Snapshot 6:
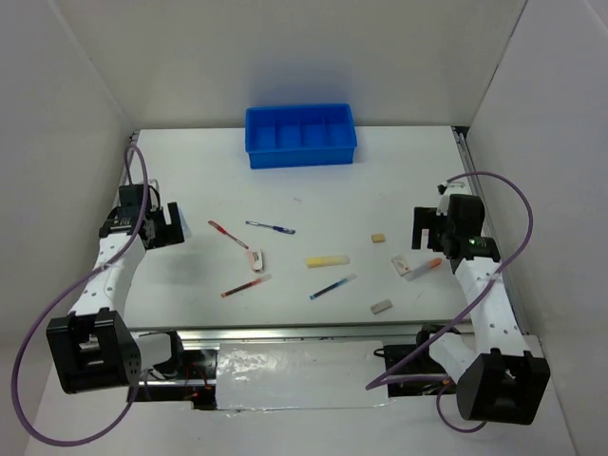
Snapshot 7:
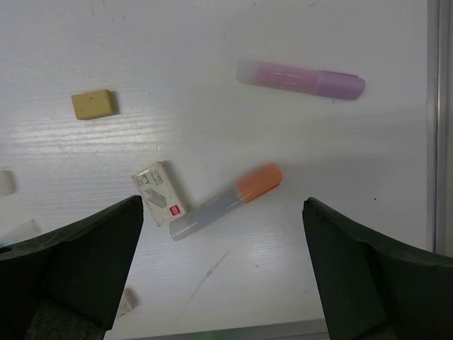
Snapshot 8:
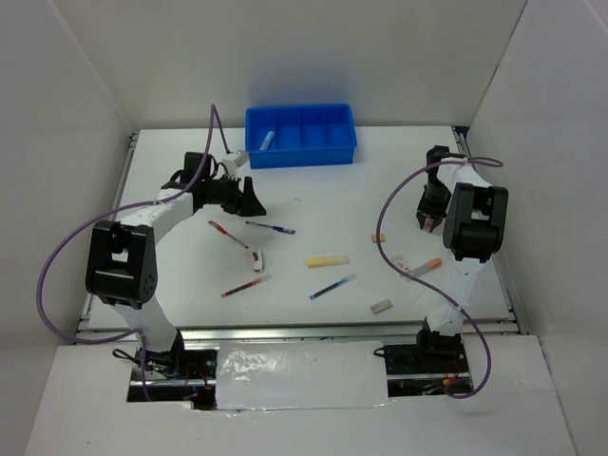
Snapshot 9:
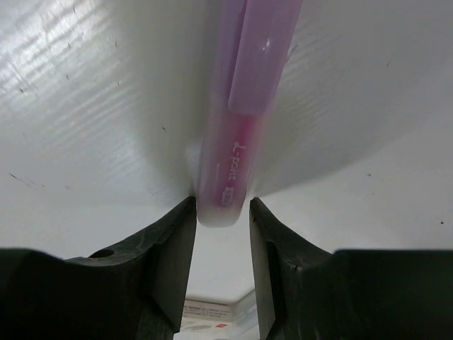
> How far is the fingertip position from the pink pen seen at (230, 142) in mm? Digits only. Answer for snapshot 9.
48
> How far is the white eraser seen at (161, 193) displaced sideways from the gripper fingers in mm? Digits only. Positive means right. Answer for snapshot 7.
-61
